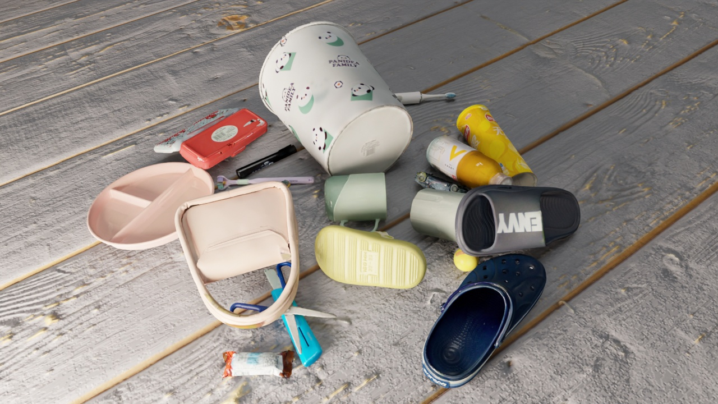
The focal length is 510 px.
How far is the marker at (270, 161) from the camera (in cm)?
103.9
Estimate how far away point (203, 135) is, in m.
1.04
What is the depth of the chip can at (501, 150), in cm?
99.2
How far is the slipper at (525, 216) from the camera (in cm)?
80.7
